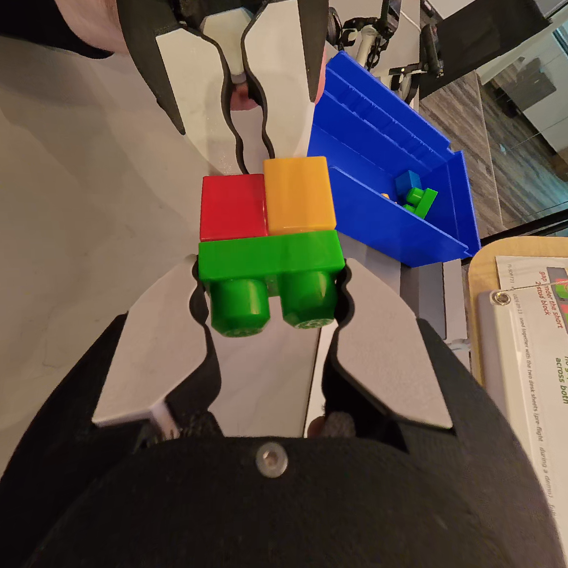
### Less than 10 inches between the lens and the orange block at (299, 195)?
yes

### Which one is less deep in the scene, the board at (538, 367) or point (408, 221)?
the board at (538, 367)

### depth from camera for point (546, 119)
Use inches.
roughly 170.6 inches

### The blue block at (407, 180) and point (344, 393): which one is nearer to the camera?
point (344, 393)

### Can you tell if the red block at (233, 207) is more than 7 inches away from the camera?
no

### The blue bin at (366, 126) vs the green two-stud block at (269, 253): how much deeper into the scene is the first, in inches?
roughly 12.7 inches

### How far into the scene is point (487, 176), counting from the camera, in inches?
roughly 120.9 inches

